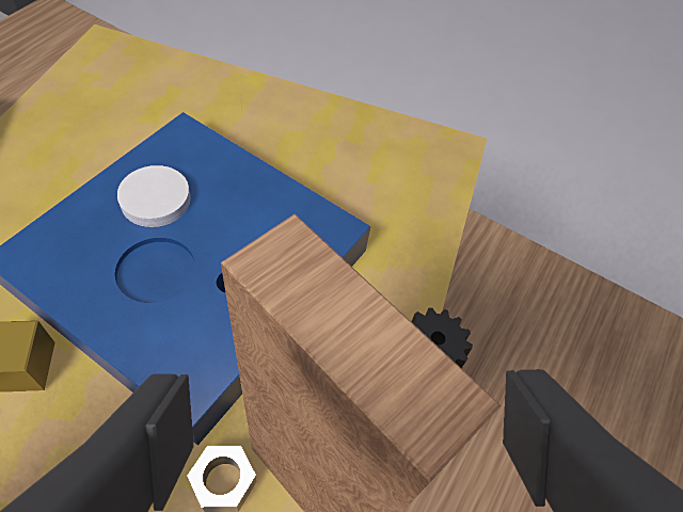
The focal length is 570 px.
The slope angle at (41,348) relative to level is 90°.
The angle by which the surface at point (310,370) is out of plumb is 0°.
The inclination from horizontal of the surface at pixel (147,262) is 0°.
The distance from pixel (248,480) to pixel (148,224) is 0.178 m.
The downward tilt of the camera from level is 56°.
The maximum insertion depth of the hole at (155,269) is 0.005 m.
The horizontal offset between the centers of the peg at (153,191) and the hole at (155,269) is 0.058 m.
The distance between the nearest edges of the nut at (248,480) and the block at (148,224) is 0.009 m.
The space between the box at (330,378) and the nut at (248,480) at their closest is 0.006 m.
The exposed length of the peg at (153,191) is 0.009 m.
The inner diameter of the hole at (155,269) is 0.050 m.
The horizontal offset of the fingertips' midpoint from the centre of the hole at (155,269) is 0.190 m.
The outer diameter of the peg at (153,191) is 0.047 m.
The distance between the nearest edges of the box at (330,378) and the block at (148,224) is 0.027 m.
